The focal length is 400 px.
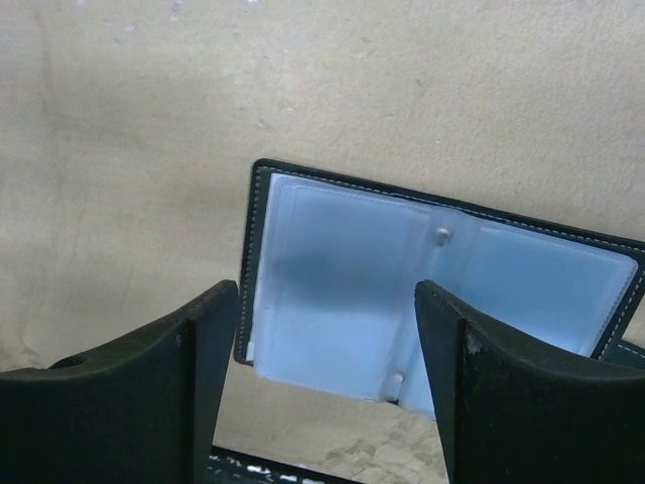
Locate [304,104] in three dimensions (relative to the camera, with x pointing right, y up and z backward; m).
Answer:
(-0.010, 0.056, -0.154)

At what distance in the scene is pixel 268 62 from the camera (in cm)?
15.1

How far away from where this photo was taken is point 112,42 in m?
0.160

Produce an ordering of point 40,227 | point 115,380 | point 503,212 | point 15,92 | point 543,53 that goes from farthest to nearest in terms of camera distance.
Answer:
point 40,227, point 15,92, point 503,212, point 543,53, point 115,380

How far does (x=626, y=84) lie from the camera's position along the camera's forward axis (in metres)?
0.132

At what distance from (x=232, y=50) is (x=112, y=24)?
0.170 feet

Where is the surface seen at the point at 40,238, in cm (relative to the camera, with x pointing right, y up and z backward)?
(-14.9, 0.5, -20.2)

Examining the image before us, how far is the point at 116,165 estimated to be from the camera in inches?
7.05

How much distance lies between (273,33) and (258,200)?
0.211 ft

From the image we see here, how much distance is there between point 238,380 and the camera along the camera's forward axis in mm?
210

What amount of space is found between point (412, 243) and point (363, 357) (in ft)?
0.194

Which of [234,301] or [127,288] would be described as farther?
[127,288]

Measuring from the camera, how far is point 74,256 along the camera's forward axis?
20.2cm

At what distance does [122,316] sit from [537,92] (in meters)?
0.218

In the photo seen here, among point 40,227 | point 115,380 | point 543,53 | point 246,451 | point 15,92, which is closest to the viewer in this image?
point 115,380

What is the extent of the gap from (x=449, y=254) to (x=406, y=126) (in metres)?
0.053

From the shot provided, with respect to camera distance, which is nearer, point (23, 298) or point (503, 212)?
point (503, 212)

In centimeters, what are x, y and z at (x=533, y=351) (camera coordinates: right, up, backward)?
(4.2, -2.1, -8.1)

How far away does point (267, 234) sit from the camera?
0.562 feet

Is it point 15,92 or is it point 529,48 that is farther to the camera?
point 15,92

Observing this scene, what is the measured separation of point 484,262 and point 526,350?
0.262 ft

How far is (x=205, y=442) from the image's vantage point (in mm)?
111

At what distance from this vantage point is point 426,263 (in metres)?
0.162
